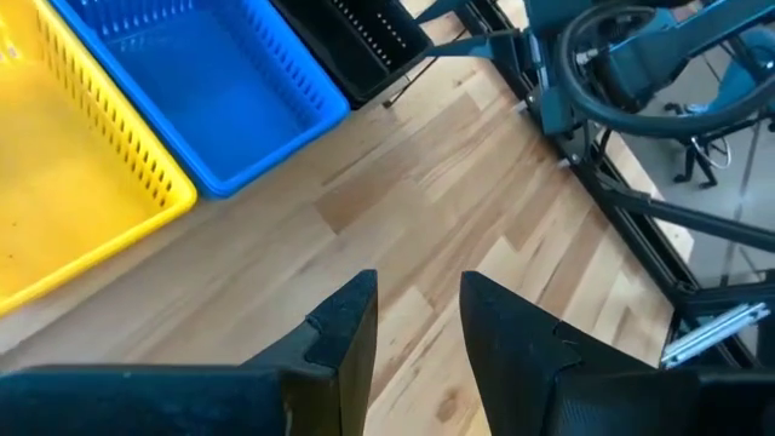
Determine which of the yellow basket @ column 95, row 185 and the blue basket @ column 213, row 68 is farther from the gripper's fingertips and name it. blue basket
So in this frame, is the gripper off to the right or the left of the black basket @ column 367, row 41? right
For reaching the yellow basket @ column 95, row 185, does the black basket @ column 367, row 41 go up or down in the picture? down
